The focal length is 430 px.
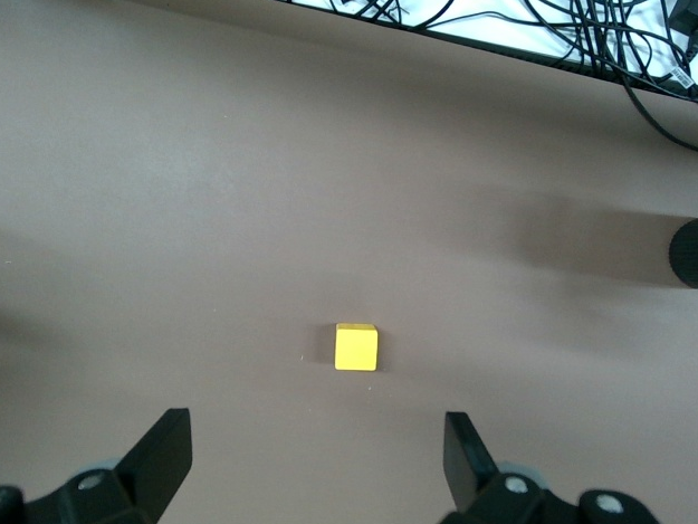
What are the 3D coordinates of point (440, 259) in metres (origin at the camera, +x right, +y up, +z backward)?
(0.121, 0.003, -0.572)

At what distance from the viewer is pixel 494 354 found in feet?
1.89

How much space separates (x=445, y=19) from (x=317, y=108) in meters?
0.21

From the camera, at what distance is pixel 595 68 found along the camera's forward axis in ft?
1.88

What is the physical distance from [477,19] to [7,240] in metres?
0.69

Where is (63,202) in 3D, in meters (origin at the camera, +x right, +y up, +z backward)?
(-0.376, 0.078, -0.566)

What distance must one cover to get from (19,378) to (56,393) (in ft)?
0.17

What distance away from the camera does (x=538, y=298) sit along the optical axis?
1.883 feet

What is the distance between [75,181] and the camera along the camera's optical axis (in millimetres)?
565

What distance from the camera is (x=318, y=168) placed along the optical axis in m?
0.57

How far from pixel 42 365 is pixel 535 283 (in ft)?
2.18

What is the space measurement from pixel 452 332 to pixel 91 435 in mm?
502

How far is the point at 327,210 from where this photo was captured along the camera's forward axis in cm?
56.9

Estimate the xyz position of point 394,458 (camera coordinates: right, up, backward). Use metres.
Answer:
(0.062, -0.264, -0.575)

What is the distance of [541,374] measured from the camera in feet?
1.89

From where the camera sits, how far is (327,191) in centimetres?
56.9

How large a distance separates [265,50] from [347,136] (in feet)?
0.51

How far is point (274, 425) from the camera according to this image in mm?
573
